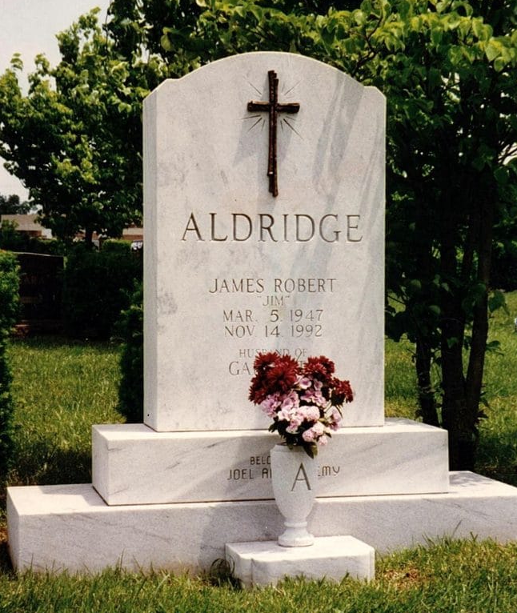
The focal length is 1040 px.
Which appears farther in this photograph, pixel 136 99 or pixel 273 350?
pixel 136 99

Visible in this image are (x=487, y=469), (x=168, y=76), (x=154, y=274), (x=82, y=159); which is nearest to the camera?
(x=154, y=274)

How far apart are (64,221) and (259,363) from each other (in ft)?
63.8

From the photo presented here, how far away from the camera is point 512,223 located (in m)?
7.30

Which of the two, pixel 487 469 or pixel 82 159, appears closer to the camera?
pixel 487 469

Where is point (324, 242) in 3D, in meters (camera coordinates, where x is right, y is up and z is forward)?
(0.38, 0.37, 5.97)

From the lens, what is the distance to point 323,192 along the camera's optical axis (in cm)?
598

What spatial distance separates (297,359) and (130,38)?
4700 millimetres

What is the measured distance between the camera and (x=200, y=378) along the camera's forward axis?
575 cm

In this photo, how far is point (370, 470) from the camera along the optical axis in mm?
5765

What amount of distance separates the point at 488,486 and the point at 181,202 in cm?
244

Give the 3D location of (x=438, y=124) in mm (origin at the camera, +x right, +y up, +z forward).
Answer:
(1120, 1135, 6457)

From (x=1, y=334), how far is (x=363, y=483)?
8.30 feet

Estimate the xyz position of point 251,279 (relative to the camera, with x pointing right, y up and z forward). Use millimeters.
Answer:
(-38, 151, 5843)

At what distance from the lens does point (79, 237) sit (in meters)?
36.1

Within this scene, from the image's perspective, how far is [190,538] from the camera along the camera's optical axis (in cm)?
537

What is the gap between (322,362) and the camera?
5.24 metres

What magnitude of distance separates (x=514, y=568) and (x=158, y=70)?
5.79 meters

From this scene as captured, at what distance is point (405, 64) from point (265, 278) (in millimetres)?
1651

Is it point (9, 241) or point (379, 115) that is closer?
point (379, 115)

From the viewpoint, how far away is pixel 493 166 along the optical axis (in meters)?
6.63

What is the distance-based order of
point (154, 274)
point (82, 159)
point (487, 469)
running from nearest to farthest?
point (154, 274) < point (487, 469) < point (82, 159)

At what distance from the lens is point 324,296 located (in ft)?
19.6
